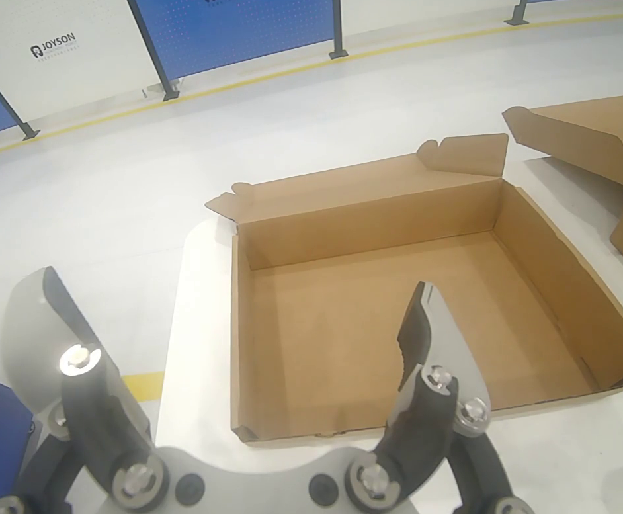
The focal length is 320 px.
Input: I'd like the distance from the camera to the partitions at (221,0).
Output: 2294 millimeters
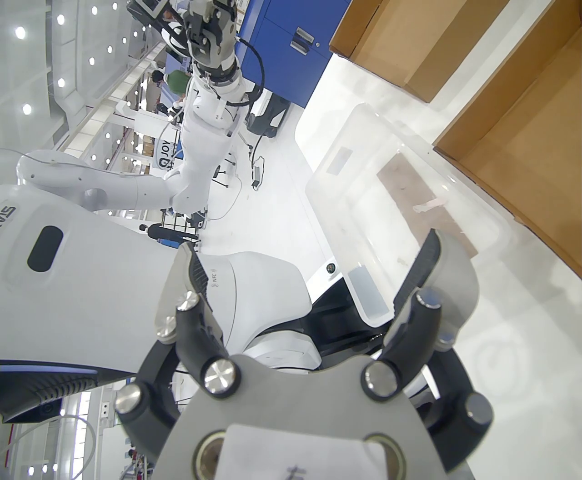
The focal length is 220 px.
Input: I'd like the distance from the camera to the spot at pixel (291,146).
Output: 2156 millimeters
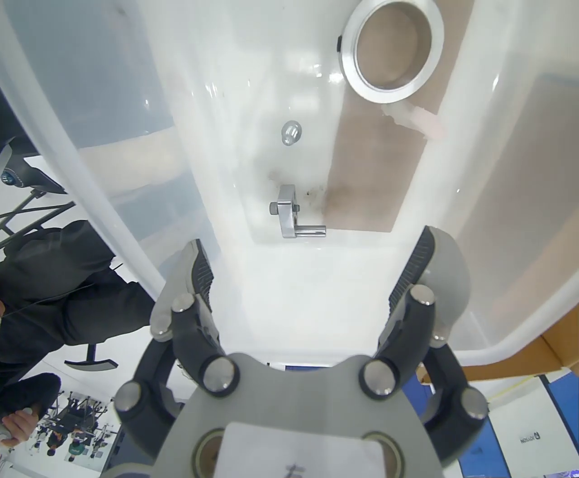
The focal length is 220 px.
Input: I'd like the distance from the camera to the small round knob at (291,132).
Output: 140 millimeters
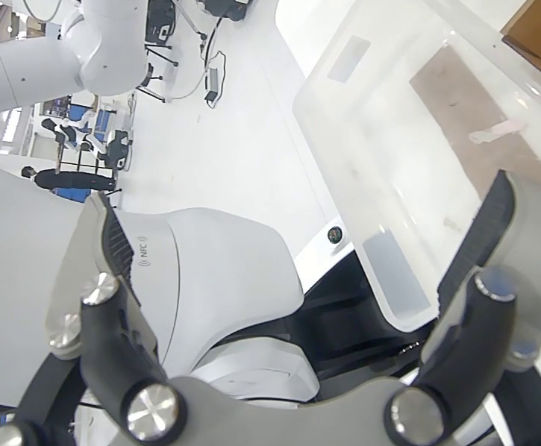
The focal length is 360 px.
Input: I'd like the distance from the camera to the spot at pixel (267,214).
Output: 1872 millimeters
